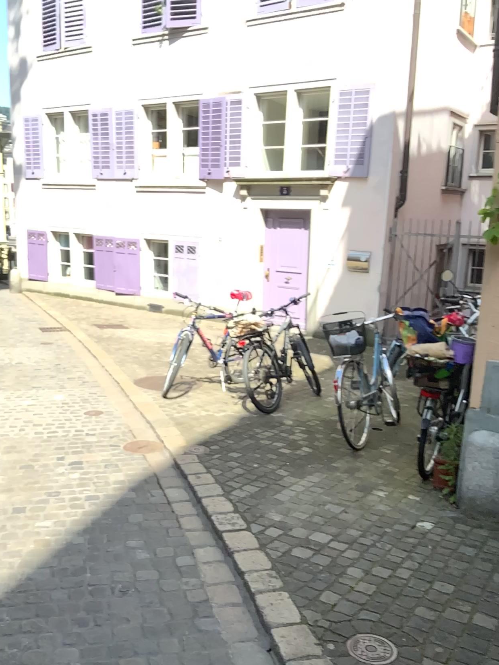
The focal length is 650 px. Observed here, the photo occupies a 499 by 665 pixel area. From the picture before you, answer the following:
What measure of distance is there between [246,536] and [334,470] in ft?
4.03

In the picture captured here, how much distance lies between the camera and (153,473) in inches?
166

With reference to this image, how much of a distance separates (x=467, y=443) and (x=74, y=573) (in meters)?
2.31

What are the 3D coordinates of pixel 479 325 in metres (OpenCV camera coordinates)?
(1.36, -0.04, 3.85)

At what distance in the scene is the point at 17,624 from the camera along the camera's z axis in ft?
8.30

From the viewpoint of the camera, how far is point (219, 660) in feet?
7.80

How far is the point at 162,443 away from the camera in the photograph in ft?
15.8

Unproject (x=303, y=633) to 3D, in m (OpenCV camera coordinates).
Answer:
(0.21, 1.18, 2.51)

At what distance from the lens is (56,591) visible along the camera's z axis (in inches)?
110

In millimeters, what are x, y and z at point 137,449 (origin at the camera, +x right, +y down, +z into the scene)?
(-814, 853, 4687)

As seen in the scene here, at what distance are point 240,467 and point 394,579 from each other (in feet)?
5.20

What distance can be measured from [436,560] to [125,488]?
6.12 ft

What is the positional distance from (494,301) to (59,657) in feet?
9.43

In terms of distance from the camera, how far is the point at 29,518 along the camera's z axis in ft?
11.6

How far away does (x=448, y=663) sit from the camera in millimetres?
2367

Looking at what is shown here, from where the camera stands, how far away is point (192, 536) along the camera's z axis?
3.35 metres

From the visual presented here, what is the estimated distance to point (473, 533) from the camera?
357 centimetres
